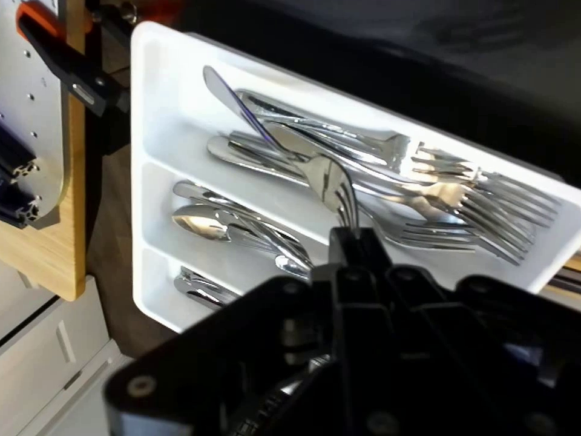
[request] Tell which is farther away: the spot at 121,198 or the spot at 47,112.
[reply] the spot at 121,198
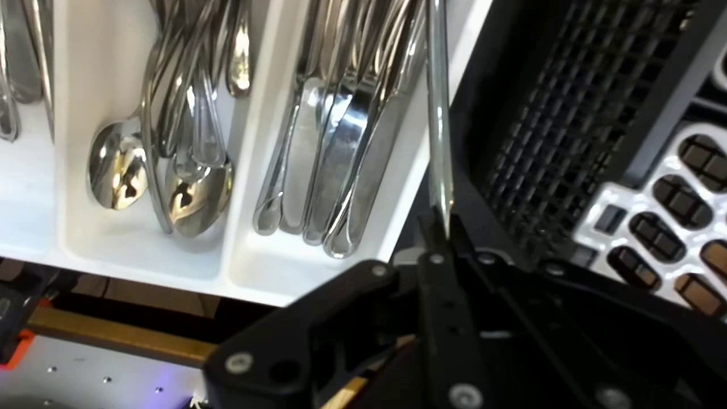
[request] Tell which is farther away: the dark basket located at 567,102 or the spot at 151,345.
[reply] the spot at 151,345
